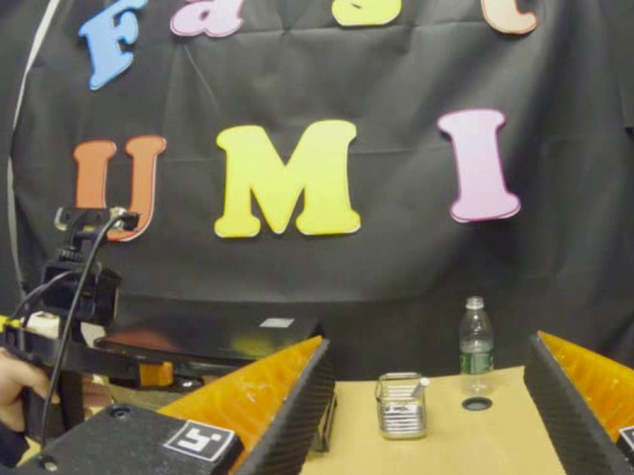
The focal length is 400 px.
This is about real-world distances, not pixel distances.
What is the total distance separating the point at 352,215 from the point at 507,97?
53.4 cm

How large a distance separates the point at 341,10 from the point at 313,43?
0.143 meters

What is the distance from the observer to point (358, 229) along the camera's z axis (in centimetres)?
93.6

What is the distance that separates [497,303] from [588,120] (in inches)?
24.35

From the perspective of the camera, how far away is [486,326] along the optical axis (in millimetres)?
671

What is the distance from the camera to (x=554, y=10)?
802 mm

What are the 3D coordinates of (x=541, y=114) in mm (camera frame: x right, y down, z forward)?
(573, -361, 842)

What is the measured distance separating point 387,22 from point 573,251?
881 mm

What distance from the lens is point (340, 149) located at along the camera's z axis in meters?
0.949

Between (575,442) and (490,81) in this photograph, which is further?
(490,81)

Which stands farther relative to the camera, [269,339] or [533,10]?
[533,10]

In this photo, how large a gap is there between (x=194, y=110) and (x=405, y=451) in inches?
39.17

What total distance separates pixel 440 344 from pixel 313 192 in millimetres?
528

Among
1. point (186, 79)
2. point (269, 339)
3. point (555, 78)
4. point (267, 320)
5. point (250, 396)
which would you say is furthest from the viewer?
point (186, 79)

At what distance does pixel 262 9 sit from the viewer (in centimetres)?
94.6

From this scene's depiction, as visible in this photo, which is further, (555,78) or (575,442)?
(555,78)

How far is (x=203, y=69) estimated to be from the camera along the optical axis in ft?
3.175

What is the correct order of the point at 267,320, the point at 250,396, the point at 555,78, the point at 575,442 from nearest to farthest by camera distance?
the point at 575,442 < the point at 250,396 < the point at 267,320 < the point at 555,78

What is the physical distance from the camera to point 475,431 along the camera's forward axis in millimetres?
539

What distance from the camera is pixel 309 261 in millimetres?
945

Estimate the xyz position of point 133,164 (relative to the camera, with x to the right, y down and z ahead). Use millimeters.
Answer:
(-525, -207, 994)

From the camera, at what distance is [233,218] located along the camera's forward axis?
97.5cm

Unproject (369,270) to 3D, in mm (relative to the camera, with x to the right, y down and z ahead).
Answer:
(121, 90, 916)
